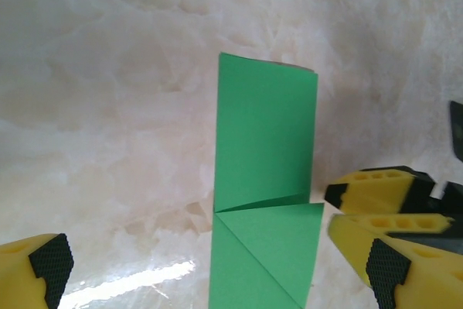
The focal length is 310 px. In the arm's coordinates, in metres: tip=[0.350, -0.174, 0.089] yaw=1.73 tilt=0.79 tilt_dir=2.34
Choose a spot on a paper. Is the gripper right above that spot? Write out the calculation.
Paper: pixel (265, 221)
Going straight down, the gripper lands at: (123, 204)
Offset right in the picture ≈ 0.104 m
Offset up in the picture ≈ -0.028 m
Picture right, in the arm's axes = (cos(yaw), sin(yaw)) = (cos(1.73), sin(1.73)) = (-0.159, 0.987)
Picture up, in the arm's axes = (-sin(yaw), cos(yaw)) = (-0.987, -0.159)
Move = offset right × picture right + offset up × picture up = 0.104 × (-0.159, 0.987) + (-0.028) × (-0.987, -0.159) = (0.011, 0.107) m
New position = tip + move = (0.350, -0.174) + (0.011, 0.107) = (0.361, -0.067) m
Distance to move = √(0.011² + 0.107²) = 0.108 m
Lined up (within 0.02 m)? 0.108 ≥ 0.02, so no
